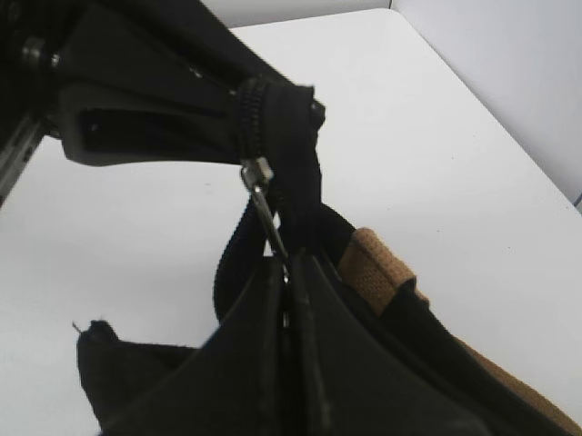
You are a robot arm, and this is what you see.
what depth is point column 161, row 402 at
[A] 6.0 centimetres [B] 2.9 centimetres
A
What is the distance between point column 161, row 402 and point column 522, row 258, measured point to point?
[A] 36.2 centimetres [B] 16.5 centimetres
A
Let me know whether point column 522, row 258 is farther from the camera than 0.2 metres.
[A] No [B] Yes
B
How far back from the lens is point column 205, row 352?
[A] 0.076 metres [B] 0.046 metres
A
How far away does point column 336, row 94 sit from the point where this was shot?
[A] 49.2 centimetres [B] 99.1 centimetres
A
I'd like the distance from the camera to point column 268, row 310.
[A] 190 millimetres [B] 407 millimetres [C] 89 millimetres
C
